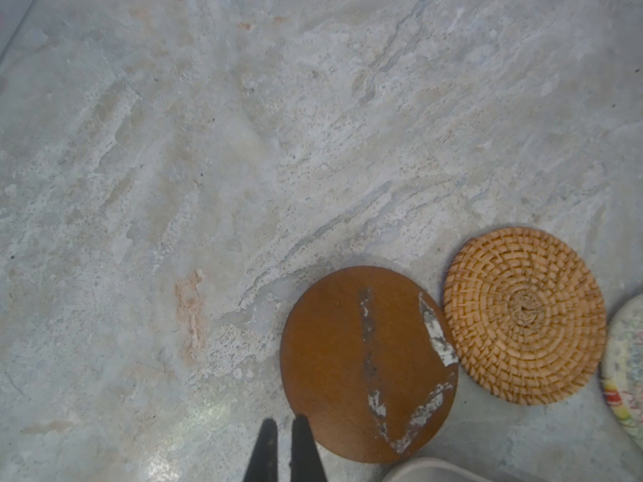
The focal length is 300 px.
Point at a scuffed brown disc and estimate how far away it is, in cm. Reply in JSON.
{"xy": [370, 383], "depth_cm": 18.1}
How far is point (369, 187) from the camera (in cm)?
20.6
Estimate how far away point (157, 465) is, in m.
0.18
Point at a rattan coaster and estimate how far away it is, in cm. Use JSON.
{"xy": [525, 315], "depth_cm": 19.2}
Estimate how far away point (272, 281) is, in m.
0.20
